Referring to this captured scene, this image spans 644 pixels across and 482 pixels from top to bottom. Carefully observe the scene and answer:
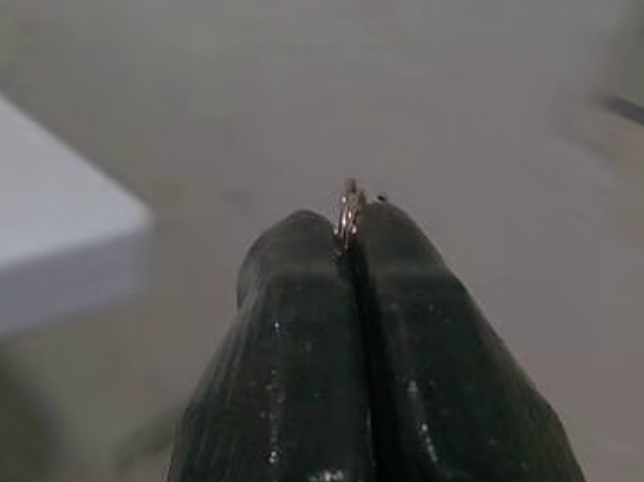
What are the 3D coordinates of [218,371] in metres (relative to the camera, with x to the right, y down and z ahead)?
(-0.010, 0.012, 0.067)

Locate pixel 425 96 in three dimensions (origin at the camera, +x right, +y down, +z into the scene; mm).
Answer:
(53, -76, 379)

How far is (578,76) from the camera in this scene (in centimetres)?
32.6

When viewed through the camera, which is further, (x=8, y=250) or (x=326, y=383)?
(x=8, y=250)

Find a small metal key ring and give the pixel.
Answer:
(351, 204)

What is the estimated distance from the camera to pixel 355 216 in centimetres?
9.5

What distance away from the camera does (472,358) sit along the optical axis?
2.68 inches

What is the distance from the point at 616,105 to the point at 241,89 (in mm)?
233

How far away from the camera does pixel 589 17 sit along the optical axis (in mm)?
318

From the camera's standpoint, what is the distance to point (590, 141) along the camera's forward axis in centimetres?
32.8

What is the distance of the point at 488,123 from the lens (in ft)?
1.178

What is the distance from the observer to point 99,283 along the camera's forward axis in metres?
0.369

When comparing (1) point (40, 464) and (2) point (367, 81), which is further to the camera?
(1) point (40, 464)

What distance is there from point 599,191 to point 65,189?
0.861 feet

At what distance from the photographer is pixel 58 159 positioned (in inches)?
15.85

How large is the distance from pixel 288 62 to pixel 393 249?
1.216 feet

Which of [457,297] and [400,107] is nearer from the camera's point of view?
[457,297]

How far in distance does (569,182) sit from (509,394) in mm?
291
